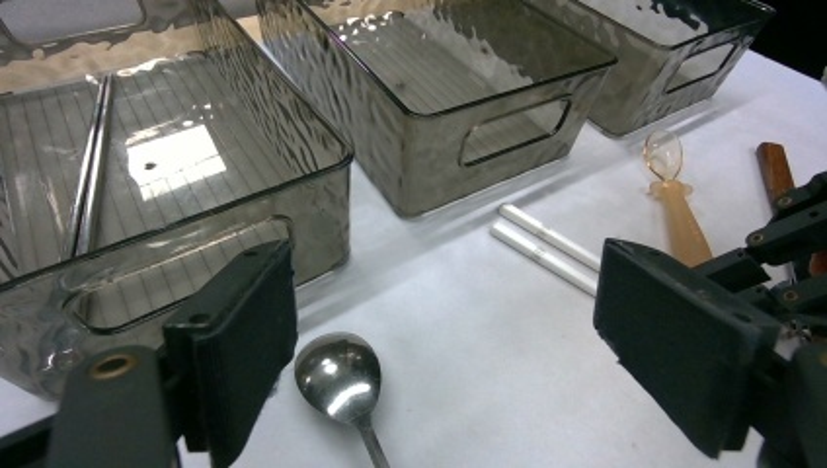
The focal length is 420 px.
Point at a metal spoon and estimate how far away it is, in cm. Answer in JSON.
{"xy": [342, 377], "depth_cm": 18.2}
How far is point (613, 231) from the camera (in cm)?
27.2
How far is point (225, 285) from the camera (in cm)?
7.6
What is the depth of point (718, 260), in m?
0.21
